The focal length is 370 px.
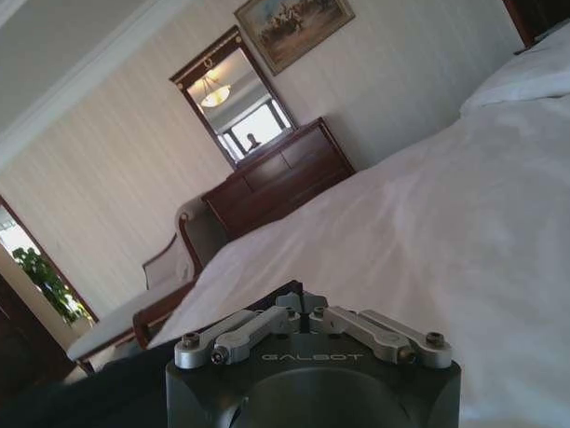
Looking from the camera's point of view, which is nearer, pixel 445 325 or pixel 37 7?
pixel 445 325

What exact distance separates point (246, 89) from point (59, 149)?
2007 mm

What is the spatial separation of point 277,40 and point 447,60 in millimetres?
1372

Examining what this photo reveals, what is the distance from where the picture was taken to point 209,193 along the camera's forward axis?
297.1cm

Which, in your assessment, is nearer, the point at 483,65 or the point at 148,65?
the point at 483,65

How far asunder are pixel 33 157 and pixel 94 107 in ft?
2.891

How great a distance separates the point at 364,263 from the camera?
552 millimetres

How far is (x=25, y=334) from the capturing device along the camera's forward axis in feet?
13.500

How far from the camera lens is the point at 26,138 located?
11.756ft

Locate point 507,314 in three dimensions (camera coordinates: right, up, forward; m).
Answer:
(0.186, -0.084, 0.304)

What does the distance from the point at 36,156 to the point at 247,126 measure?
2216 mm

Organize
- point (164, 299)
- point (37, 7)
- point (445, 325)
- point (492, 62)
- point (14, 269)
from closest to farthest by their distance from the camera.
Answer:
point (445, 325)
point (164, 299)
point (37, 7)
point (492, 62)
point (14, 269)

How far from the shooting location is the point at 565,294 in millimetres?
287

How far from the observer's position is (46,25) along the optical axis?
2.579m

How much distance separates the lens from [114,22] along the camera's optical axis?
3.008 meters

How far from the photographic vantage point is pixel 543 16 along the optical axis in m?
2.602

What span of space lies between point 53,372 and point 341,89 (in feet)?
14.479

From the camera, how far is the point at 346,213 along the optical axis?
2.794 ft

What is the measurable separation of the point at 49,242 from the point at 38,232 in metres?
0.159

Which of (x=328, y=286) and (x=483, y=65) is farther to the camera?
(x=483, y=65)

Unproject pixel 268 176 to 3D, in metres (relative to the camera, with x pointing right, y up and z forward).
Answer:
(-0.127, 0.290, 2.865)

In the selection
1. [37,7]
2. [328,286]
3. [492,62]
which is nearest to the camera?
[328,286]

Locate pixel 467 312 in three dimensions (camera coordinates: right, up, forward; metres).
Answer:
(0.166, -0.090, 0.332)
